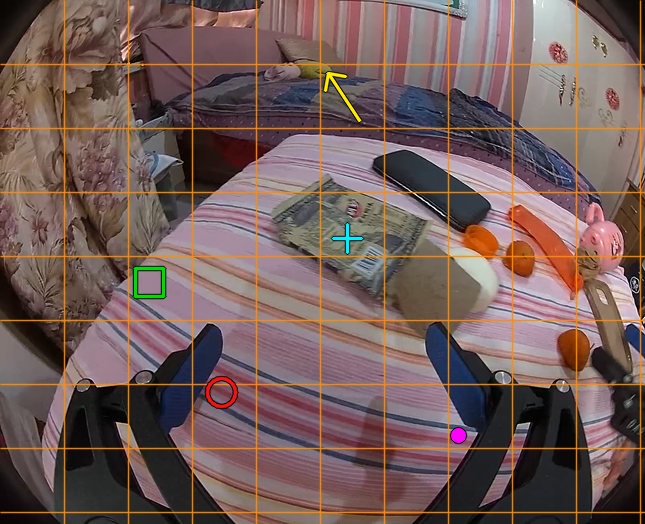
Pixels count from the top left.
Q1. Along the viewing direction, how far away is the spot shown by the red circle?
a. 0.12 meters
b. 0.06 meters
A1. a. 0.12 meters

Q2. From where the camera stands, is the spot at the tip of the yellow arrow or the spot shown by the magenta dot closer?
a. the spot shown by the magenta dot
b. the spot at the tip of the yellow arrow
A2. a. the spot shown by the magenta dot

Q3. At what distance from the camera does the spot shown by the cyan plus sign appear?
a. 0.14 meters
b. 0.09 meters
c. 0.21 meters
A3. c. 0.21 meters

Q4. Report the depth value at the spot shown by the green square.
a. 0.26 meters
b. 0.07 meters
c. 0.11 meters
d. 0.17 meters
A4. d. 0.17 meters

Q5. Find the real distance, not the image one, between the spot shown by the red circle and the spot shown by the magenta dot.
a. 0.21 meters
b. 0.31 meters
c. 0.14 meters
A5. c. 0.14 meters

